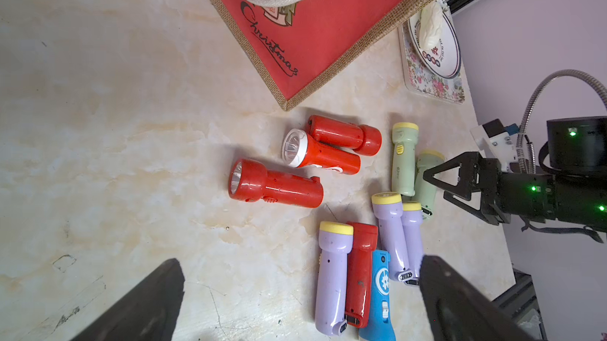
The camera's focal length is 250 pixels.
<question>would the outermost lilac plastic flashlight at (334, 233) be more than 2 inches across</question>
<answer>no</answer>
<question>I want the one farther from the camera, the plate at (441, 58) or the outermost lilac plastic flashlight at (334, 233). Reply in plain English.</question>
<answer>My answer is the plate.</answer>
